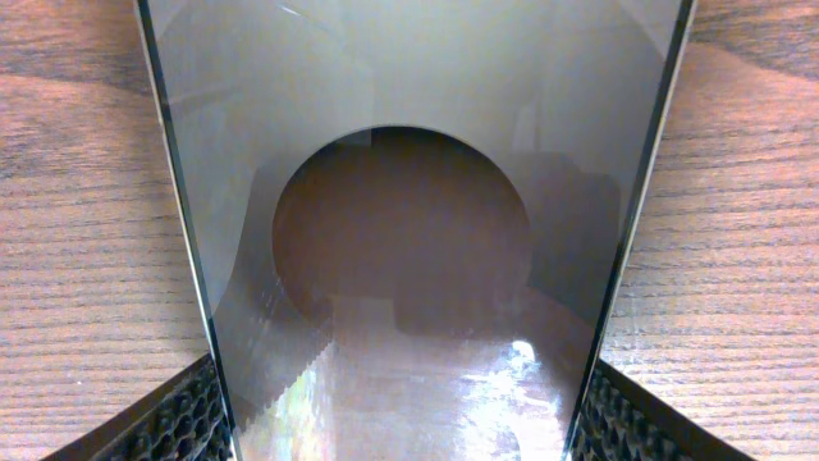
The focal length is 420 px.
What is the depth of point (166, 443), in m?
0.065
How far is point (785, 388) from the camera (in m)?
0.096
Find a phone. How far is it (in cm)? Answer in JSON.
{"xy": [411, 140], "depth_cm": 7.0}
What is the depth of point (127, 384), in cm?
9.9
